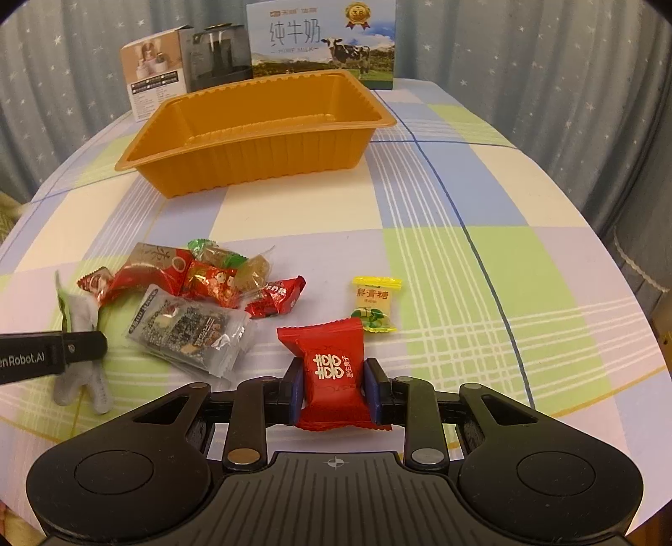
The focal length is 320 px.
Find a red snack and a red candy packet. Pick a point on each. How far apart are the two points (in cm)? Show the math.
Red snack: pixel (278, 298), depth ≈ 18.3 cm
Red candy packet: pixel (332, 347), depth ≈ 13.8 cm
Difference in the image plane ≈ 3.8 cm
Depth difference = 18.3 - 13.8 = 4.5 cm
Total distance = √(difference in the image plane² + depth difference²) = √(3.8² + 4.5²) = 5.9 cm
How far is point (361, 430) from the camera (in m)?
0.150
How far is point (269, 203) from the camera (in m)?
0.276
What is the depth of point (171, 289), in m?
0.191
